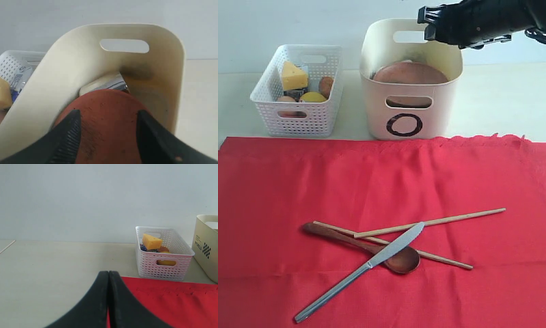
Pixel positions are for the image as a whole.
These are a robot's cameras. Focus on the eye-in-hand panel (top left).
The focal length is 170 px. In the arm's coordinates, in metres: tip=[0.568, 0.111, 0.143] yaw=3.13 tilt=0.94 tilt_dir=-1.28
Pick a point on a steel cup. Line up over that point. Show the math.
Steel cup: pixel (109, 84)
Where the gripper would land: (135, 139)
Gap right in the image: about -0.036 m
Gap up in the image: about 0.083 m
Image right, in the arm's axes = (cos(yaw), sin(yaw)) = (cos(3.13), sin(3.13)) = (-1.000, 0.012)
Image up, in the arm's axes = (-sin(yaw), cos(yaw)) = (-0.012, -1.000)
Move = gap right * image right + gap up * image up = -0.036 * (-1.000, 0.012) + 0.083 * (-0.012, -1.000) = (0.035, -0.083) m
Target = tip + move = (0.568, 0.111) + (0.035, -0.083) = (0.603, 0.028) m
Distance to move = sqrt(0.035^2 + (-0.083)^2) = 0.090 m
Lined up to begin with (within 0.02 m)? 0.090 >= 0.02, so no
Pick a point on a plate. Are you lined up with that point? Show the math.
Plate: pixel (109, 126)
Where the gripper would land: (135, 139)
Gap right in the image: about -0.032 m
Gap up in the image: about 0.018 m
Image right, in the arm's axes = (cos(yaw), sin(yaw)) = (cos(3.13), sin(3.13)) = (-1.000, 0.012)
Image up, in the arm's axes = (-sin(yaw), cos(yaw)) = (-0.012, -1.000)
Move = gap right * image right + gap up * image up = -0.032 * (-1.000, 0.012) + 0.018 * (-0.012, -1.000) = (0.032, -0.018) m
Target = tip + move = (0.568, 0.111) + (0.032, -0.018) = (0.600, 0.093) m
Distance to move = sqrt(0.032^2 + (-0.018)^2) = 0.037 m
Lined up (within 0.02 m)? 0.037 >= 0.02, so no
